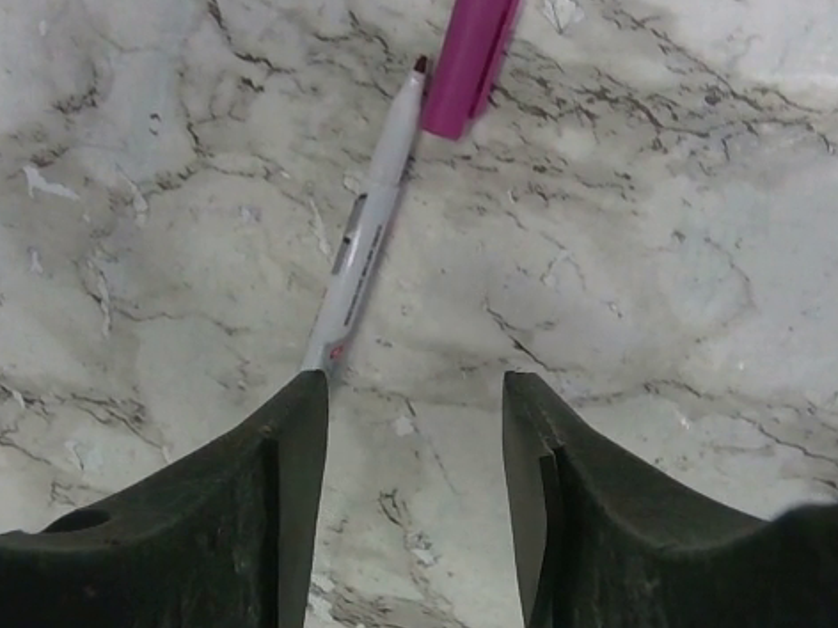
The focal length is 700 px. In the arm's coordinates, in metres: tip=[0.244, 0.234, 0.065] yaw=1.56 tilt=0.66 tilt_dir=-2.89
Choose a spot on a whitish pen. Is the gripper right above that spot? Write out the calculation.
Whitish pen: pixel (364, 233)
Spot straight below the gripper: (454, 319)
Offset right in the picture ≈ -0.022 m
Offset up in the picture ≈ 0.026 m
Picture right, in the arm's axes = (cos(yaw), sin(yaw)) = (cos(1.56), sin(1.56)) = (0.011, 1.000)
Picture up, in the arm's axes = (-sin(yaw), cos(yaw)) = (-1.000, 0.011)
Move = offset right · picture right + offset up · picture up = -0.022 · (0.011, 1.000) + 0.026 · (-1.000, 0.011) = (-0.026, -0.022) m
Goal = tip + move = (0.244, 0.234) + (-0.026, -0.022) = (0.218, 0.212) m
Length of the move = √((-0.026)² + (-0.022)²) = 0.034 m
Lined up (within 0.02 m)? 0.034 ≥ 0.02, so no
